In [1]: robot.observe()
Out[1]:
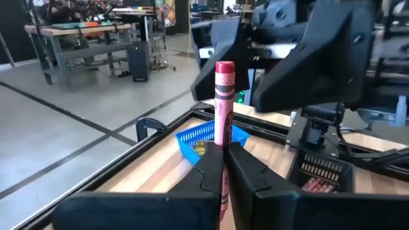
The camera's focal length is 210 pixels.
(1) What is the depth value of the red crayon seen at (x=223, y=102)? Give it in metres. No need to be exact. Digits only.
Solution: 0.1
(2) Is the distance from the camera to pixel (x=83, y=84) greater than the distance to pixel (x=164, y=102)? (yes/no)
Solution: Yes.
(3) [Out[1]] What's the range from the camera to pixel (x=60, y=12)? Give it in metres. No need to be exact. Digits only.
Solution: 3.0
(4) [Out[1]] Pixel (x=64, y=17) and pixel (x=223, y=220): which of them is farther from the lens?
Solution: pixel (x=64, y=17)
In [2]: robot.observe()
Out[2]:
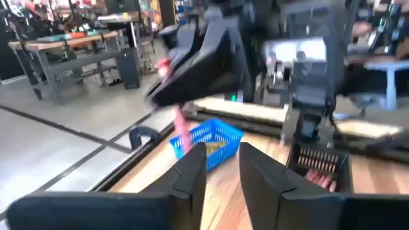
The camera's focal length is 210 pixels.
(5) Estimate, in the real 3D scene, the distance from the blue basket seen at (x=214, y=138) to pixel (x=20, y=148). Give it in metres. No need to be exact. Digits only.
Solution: 2.5
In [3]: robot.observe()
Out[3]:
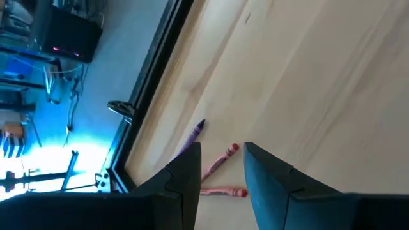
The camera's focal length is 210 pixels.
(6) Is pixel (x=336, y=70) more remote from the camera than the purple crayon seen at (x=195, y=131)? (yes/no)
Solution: No.
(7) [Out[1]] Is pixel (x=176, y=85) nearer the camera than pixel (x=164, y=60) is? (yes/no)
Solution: Yes.
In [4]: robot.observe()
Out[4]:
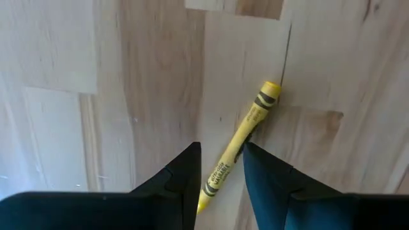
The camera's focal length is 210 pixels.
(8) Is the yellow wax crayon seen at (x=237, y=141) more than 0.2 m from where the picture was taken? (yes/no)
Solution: No.
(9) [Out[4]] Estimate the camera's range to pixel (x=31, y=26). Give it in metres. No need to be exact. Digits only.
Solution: 0.1
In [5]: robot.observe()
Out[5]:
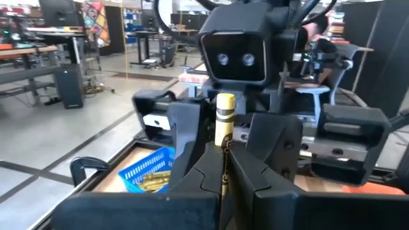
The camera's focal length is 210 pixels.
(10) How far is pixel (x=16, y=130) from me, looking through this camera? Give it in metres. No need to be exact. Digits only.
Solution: 2.5
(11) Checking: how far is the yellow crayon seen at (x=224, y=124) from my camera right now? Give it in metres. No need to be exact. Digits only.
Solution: 0.1
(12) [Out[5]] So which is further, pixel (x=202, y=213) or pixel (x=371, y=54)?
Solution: pixel (x=371, y=54)
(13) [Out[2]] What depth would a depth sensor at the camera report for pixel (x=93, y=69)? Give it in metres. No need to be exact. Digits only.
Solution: 3.7
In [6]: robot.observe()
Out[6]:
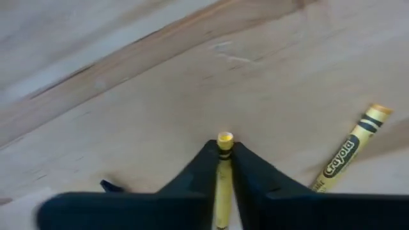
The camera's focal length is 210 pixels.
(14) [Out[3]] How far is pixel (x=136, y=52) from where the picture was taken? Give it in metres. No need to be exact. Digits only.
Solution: 2.0
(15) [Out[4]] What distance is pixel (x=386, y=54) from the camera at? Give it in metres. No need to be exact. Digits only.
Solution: 0.1
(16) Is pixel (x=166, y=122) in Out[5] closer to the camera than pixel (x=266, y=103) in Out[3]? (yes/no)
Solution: Yes.
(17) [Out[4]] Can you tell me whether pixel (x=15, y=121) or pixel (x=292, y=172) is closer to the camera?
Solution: pixel (x=292, y=172)
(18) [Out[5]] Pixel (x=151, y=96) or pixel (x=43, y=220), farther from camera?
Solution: pixel (x=43, y=220)
